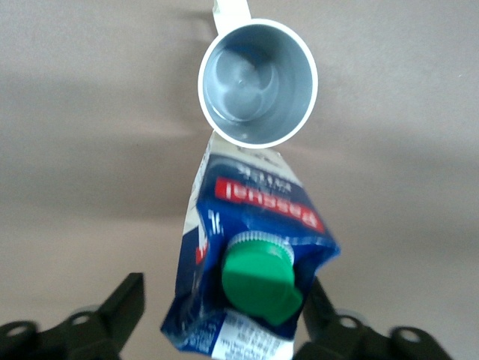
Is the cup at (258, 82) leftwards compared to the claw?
no
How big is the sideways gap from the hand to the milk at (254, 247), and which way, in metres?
Looks like 0.016 m right.
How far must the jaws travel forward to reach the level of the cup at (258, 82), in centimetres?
Approx. 12.5 cm.
